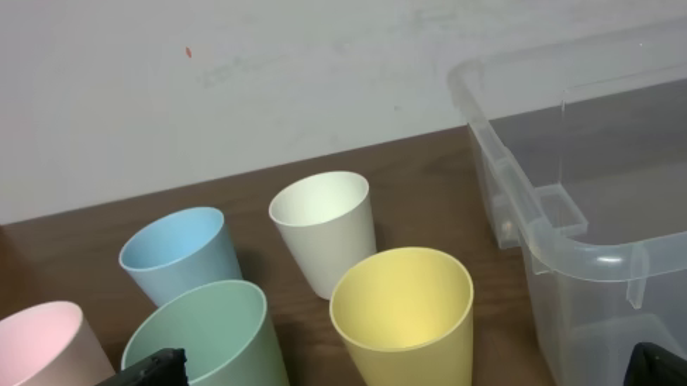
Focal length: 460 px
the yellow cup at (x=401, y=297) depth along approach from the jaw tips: 15.8 cm
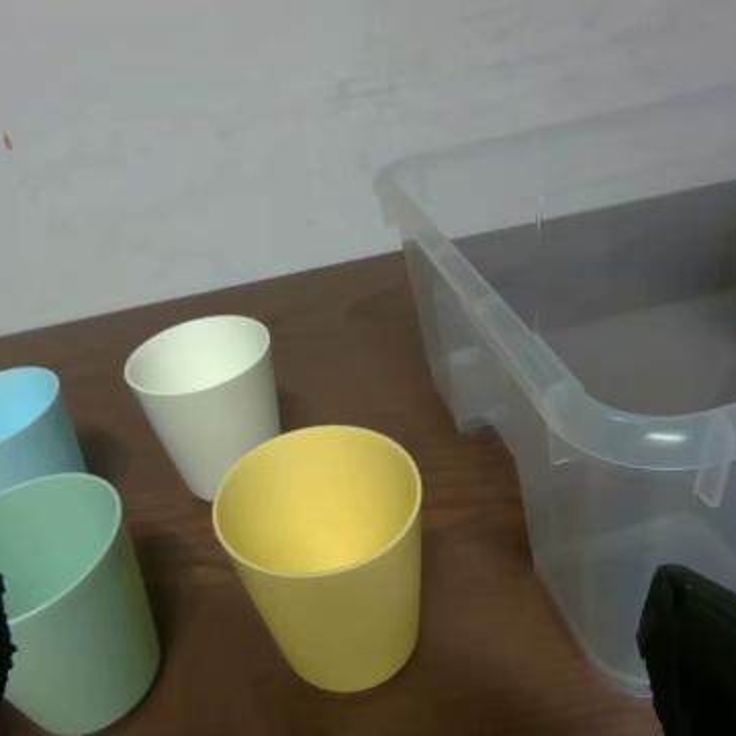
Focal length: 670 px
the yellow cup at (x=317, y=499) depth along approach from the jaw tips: 15.8 cm
